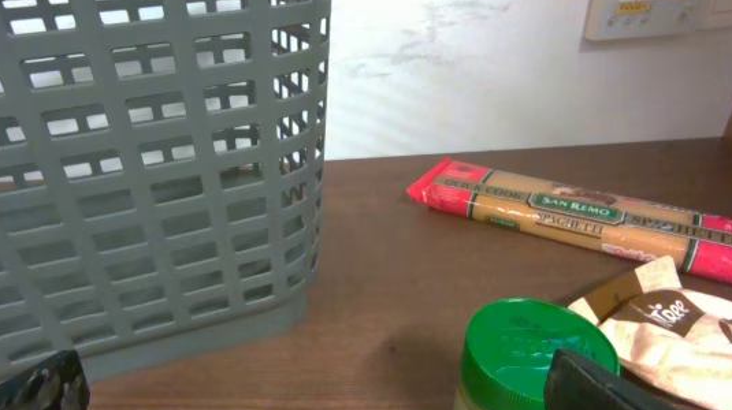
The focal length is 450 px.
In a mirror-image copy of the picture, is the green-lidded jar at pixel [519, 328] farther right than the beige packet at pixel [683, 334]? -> yes
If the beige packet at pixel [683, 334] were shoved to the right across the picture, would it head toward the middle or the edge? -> the edge
